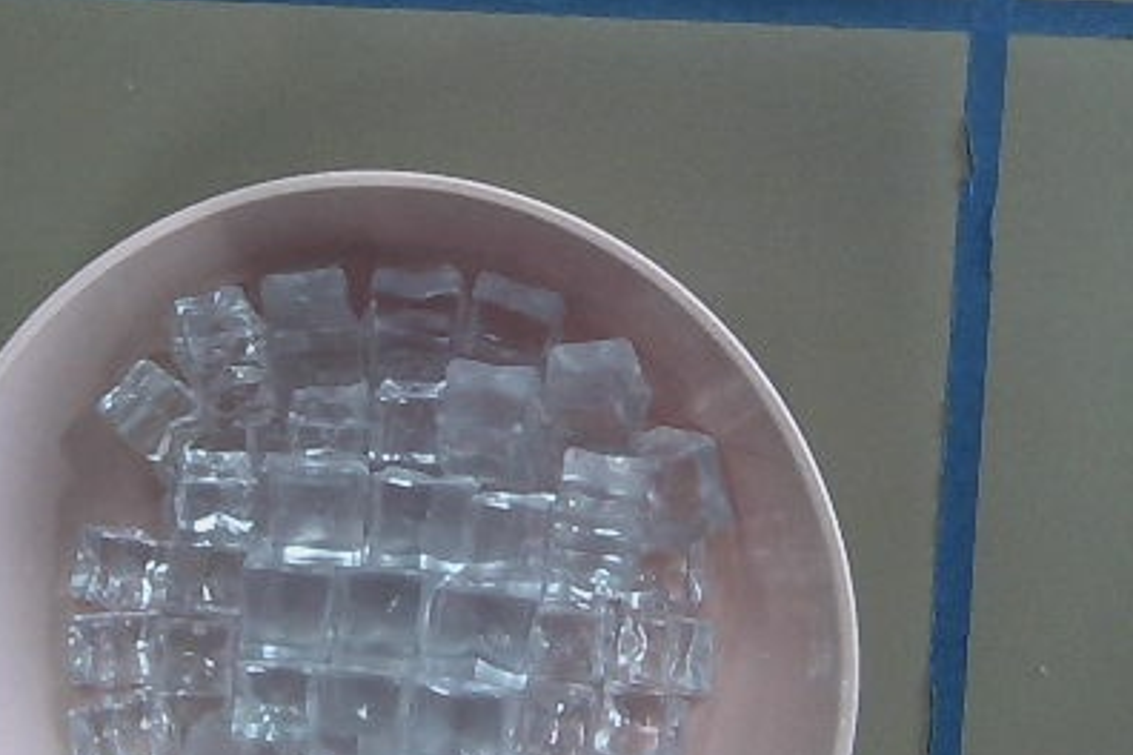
Does the ice at column 513, row 321 fit in 1 centimeter of space side to side? Answer in JSON.
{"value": false}
Please report the distance between the lens and the ice at column 513, row 321. Report lengths in centimeters. Answer in JSON.
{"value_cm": 32.9}
